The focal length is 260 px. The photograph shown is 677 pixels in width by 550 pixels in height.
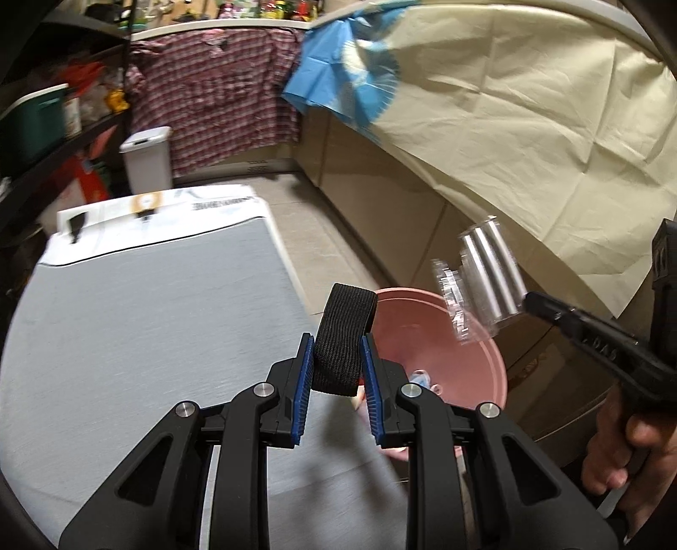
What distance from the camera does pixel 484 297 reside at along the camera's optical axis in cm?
20.9

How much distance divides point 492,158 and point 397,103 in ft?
0.810

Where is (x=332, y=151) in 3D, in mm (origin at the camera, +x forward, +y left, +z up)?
(848, 23, 439)

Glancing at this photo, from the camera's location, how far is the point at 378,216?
68.6cm

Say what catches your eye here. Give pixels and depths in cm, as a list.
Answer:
- grey ironing board (148, 317): 22.8 cm
- pink bin (474, 351): 34.9 cm
- packet (487, 275): 21.2 cm
- black elastic strap (345, 339): 12.6 cm
- cream cloth (529, 127): 23.2 cm

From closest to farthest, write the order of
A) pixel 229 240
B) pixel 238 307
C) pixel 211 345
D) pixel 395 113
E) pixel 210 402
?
pixel 210 402 → pixel 211 345 → pixel 238 307 → pixel 229 240 → pixel 395 113

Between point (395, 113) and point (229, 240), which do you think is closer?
point (229, 240)

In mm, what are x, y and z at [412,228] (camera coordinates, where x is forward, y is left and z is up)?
(569, -166, 107)

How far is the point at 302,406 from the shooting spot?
0.076 m

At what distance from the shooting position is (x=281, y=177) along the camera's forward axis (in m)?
1.275

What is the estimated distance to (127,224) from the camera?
325mm

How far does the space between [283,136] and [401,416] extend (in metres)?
1.257

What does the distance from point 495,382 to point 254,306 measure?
32.6 cm

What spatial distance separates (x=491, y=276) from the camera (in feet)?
0.686

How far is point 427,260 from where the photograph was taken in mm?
541

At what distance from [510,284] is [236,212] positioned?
0.385m

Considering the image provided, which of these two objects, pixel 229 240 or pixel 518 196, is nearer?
pixel 518 196

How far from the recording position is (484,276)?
212 millimetres
